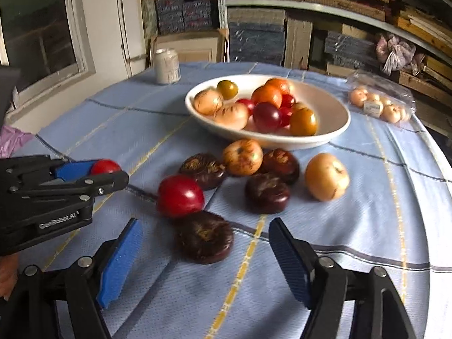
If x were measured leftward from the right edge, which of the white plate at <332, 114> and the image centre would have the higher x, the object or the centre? the centre
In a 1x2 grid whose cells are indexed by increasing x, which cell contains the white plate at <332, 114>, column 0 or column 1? column 1
